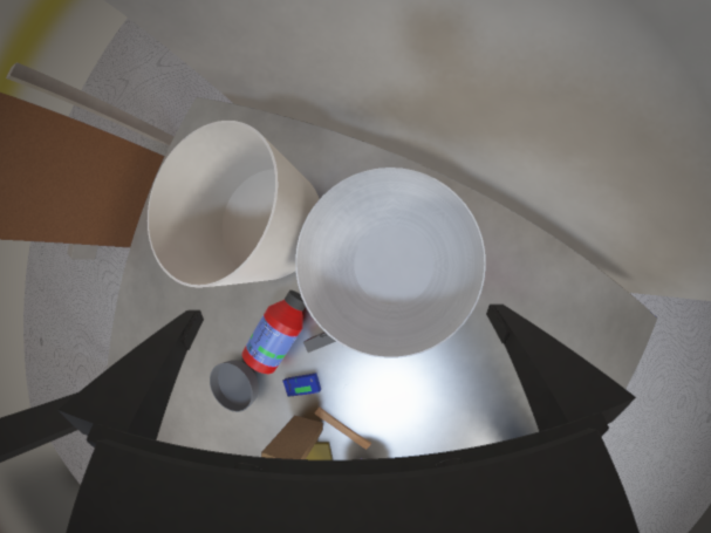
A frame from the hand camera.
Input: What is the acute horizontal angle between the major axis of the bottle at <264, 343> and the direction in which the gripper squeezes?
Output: 54°
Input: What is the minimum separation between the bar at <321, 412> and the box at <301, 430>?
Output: 0.7 centimetres
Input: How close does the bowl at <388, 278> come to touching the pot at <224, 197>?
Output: 0.7 centimetres
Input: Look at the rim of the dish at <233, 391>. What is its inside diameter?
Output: 8.1 centimetres
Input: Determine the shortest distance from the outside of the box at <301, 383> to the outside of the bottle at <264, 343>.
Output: 2.0 centimetres
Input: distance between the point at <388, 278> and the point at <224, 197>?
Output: 28.2 centimetres
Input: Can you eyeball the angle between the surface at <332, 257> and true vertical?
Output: 40°
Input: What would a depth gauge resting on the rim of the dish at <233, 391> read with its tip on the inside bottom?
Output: 2.0 centimetres
